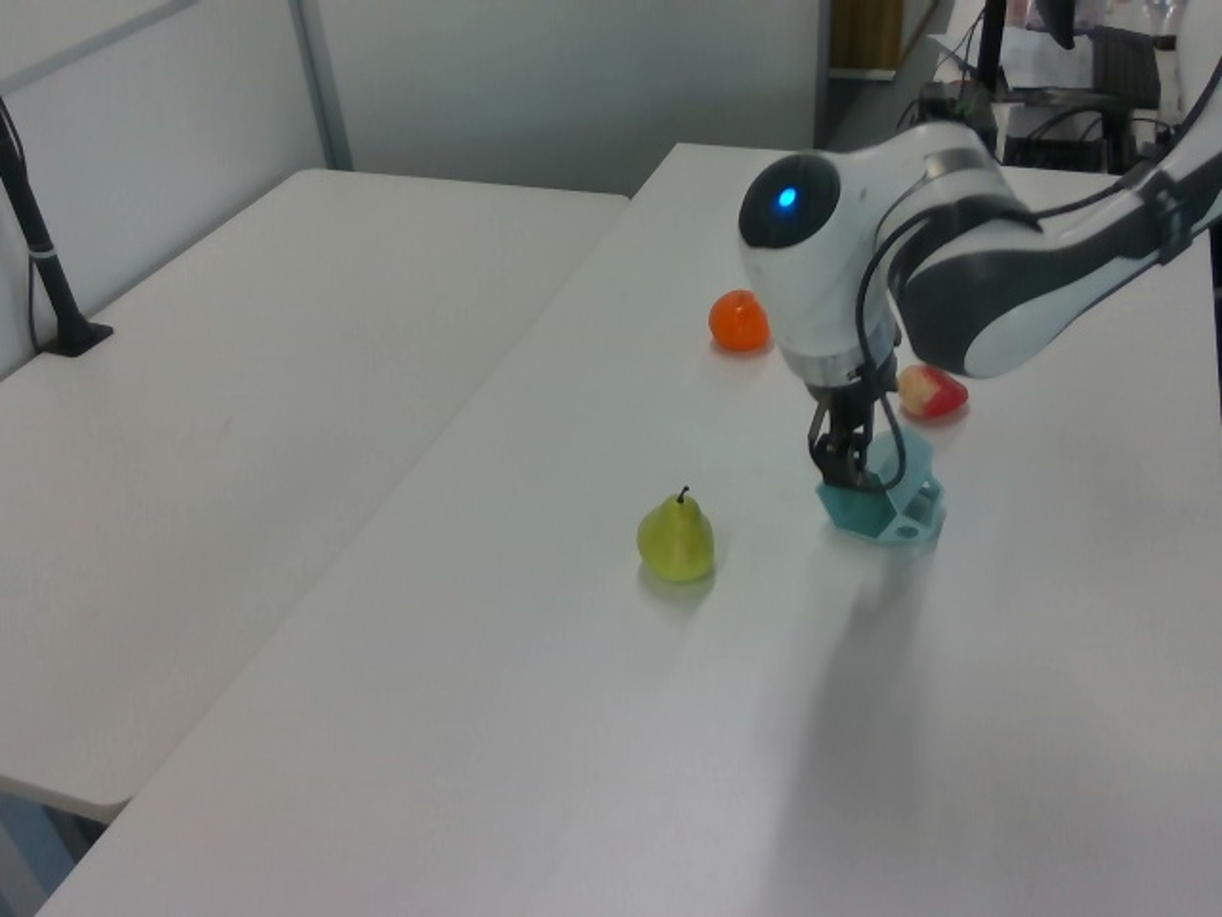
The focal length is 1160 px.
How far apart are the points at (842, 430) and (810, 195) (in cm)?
25.5
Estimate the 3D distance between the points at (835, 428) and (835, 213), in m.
0.251
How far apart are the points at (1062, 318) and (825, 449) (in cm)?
25.0
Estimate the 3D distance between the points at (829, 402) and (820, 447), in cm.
4.0
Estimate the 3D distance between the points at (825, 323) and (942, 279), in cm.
10.2
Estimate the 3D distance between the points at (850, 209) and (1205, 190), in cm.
20.6
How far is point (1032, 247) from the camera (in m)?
0.710
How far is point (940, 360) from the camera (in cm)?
73.9
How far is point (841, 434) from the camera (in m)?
0.934
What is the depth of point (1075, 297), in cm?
71.3
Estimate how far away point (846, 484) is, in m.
0.961
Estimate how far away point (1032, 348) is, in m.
0.727
